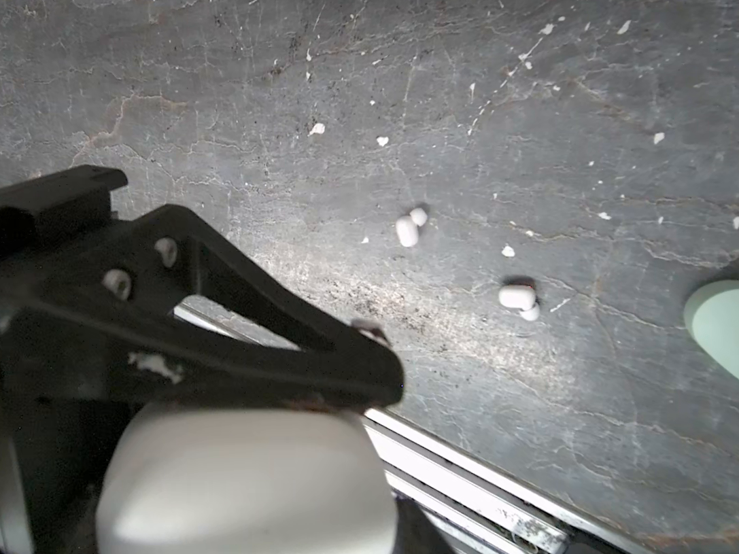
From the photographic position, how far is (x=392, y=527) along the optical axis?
0.318 feet

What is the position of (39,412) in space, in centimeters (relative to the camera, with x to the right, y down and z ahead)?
(-7.1, 2.8, 8.6)

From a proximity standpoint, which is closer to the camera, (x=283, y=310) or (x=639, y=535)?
(x=283, y=310)

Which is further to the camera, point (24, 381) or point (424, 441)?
point (424, 441)

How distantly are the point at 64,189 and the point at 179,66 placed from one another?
336 millimetres

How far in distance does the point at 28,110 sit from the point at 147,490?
1.775ft

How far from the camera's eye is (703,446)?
353 millimetres

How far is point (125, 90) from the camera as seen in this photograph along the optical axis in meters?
0.40

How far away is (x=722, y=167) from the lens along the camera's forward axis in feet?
1.02

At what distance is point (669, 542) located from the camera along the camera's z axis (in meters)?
0.37

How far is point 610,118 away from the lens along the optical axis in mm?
317

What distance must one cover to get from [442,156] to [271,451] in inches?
11.38

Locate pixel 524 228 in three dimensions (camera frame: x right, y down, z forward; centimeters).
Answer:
(9.8, -3.1, 34.4)

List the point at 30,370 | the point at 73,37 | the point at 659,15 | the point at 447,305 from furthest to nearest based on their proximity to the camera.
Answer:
the point at 73,37
the point at 447,305
the point at 659,15
the point at 30,370

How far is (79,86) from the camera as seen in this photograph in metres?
0.41

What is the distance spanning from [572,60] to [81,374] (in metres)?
0.32

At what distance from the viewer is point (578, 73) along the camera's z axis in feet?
1.03
